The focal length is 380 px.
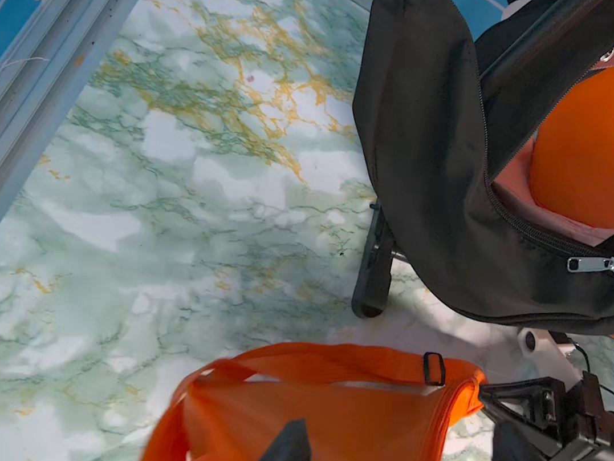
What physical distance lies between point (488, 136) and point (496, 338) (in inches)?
9.89

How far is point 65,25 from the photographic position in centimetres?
40.7

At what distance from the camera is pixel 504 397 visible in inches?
13.42

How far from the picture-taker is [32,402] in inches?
12.68

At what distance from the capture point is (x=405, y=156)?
31.4cm

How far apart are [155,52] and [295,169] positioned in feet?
0.509

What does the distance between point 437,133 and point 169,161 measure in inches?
9.23

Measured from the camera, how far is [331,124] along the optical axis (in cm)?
41.4

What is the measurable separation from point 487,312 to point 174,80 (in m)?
0.339

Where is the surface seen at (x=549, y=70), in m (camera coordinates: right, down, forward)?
(0.165, -0.103, 0.231)

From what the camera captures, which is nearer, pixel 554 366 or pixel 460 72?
pixel 460 72

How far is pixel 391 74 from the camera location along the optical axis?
28.1 cm

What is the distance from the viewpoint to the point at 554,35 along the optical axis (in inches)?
7.72

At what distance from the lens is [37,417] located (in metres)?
0.321

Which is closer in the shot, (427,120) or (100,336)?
(427,120)

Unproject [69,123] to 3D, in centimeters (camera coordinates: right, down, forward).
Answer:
(-18.4, -8.1, 35.9)
